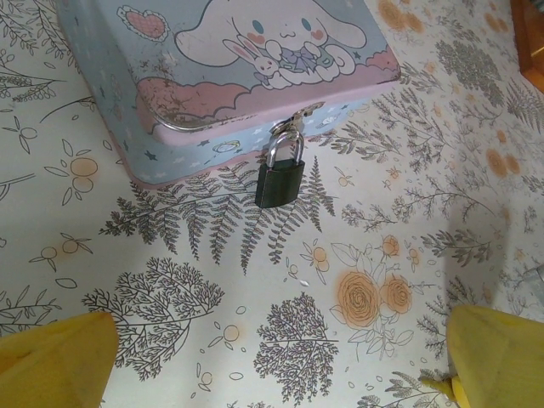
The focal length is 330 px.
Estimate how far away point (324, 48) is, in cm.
18.7
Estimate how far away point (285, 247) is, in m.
0.22
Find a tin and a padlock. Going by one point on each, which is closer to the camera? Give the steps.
Tin: at (212, 76), depth ≈ 14.2 cm
Padlock: at (280, 180), depth ≈ 20.6 cm
Comparison: 14.2 < 20.6
Closer to the camera: tin
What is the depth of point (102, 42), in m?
0.14
